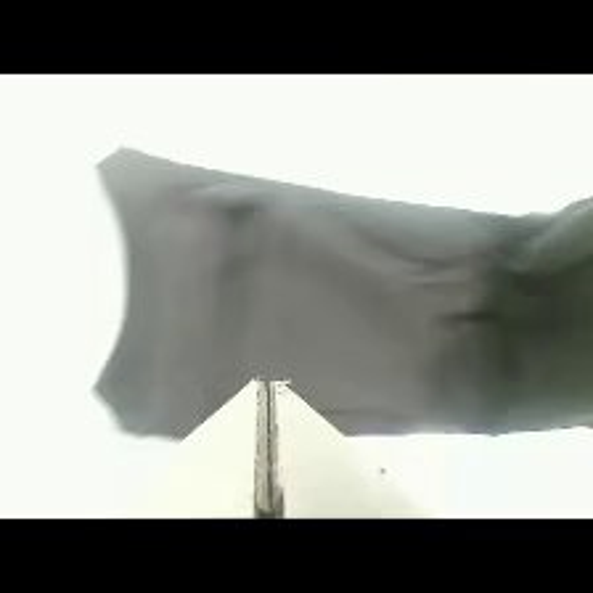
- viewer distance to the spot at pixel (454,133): 501 millimeters
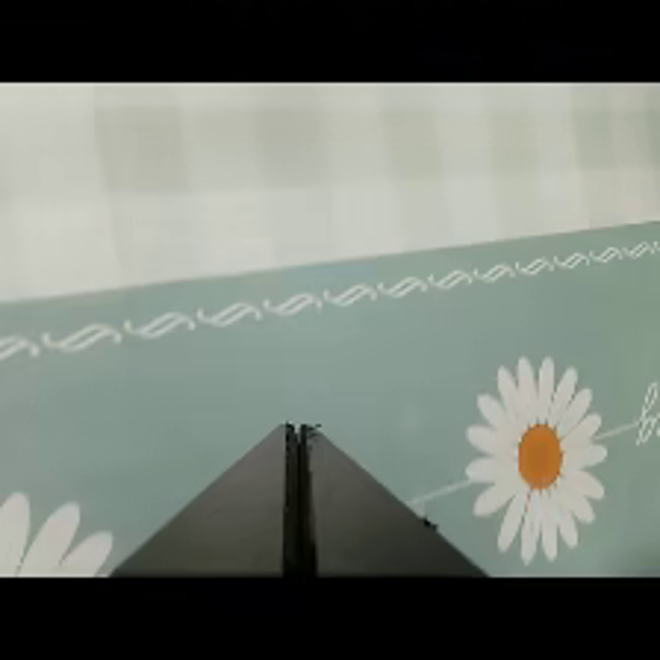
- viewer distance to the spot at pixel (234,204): 342 millimeters
